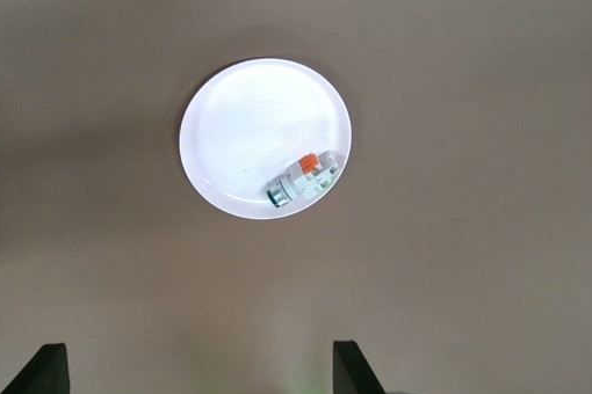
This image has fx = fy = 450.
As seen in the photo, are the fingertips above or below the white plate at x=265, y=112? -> In the photo, the fingertips are below the white plate at x=265, y=112.
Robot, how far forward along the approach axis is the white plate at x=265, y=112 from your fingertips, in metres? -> 0.33 metres along the approach axis.
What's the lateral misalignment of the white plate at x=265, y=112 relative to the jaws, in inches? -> Just about 2 inches to the right.
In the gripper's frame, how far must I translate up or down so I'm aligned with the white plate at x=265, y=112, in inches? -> Move the gripper 4 inches up.
